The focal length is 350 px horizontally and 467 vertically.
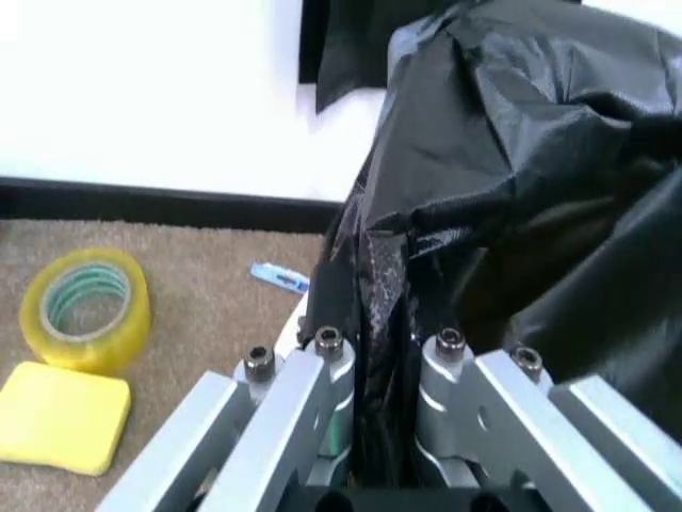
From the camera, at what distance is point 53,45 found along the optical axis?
1.197 feet

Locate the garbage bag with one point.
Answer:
(512, 181)

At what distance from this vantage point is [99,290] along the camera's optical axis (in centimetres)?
43.3

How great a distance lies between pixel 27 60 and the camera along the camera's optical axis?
0.368 m

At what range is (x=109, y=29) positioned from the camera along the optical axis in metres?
0.366

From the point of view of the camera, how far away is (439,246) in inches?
4.43

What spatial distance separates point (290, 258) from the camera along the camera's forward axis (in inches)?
21.42

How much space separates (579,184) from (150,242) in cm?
51.5

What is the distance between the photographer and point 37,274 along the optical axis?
1.420 feet

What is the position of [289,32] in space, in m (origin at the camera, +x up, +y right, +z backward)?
(0.198, -0.058, -0.402)

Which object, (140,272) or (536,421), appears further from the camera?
(140,272)

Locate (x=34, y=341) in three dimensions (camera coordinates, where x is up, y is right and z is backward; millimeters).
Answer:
(-65, -319, -359)

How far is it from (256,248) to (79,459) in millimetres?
287

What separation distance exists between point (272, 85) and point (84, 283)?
29.6 centimetres

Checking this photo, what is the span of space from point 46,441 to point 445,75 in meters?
0.420

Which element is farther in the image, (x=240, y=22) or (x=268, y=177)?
(x=268, y=177)

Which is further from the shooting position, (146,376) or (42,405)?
(146,376)

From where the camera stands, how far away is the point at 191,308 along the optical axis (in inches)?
18.16
